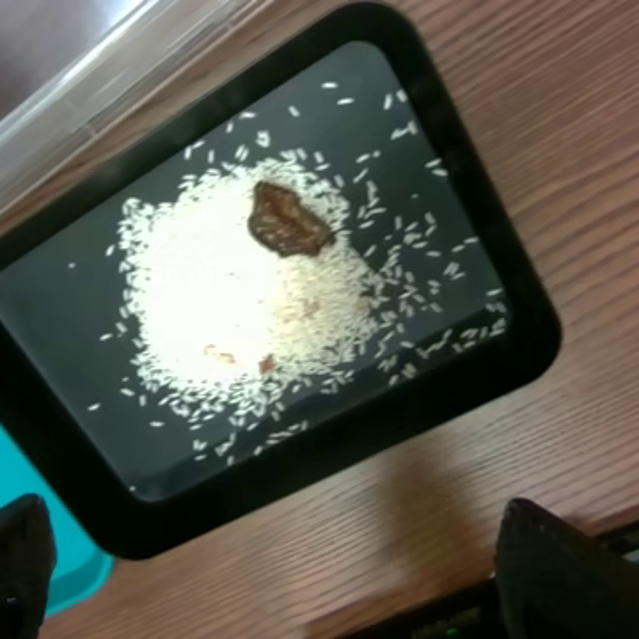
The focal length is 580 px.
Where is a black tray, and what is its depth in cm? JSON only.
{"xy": [18, 309], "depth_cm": 32.4}
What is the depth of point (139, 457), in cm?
34.8
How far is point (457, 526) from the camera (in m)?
0.345
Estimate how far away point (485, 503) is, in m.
0.338
